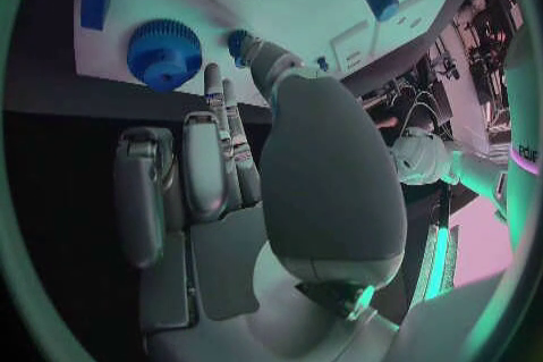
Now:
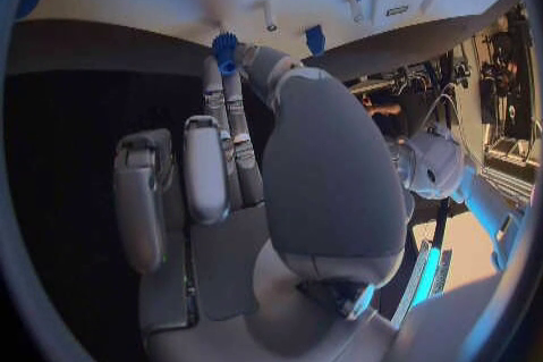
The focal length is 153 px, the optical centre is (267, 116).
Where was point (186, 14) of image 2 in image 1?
[244, 92]
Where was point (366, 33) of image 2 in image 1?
[341, 77]
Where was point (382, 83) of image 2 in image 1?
[376, 100]
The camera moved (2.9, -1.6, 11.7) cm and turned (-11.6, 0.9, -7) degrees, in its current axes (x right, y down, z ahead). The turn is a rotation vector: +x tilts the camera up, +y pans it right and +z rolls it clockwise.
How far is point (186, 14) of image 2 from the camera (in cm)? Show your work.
Match in image 1: (244, 92)
Lens distortion: too large to triangulate
Estimated depth ≈ 9.3 cm
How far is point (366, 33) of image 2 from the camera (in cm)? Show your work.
Match in image 1: (341, 77)
Lens distortion: too large to triangulate
Estimated depth ≈ 17.5 cm
